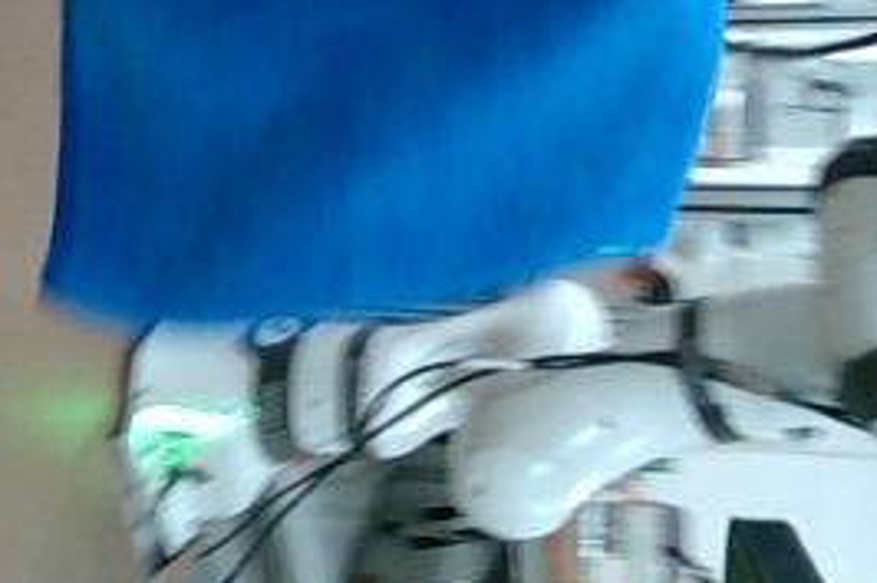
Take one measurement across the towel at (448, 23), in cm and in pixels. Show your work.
Physical size ≈ 18.3 cm
Edge pixels: (67, 33), (720, 16)
Apparent size = sqrt((720 - 67)^2 + (33 - 16)^2) = 653 px
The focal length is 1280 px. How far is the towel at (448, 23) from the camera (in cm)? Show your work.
Distance from the camera = focal length * physical size / apparent size = 1280 * 18.3 / 653 = 35.9 cm
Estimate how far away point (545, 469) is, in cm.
100.4
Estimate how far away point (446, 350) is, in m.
1.065
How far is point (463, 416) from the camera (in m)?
1.059
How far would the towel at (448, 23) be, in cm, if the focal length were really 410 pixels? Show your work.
Distance from the camera = focal length * physical size / apparent size = 410 * 18.3 / 653 = 11.5 cm
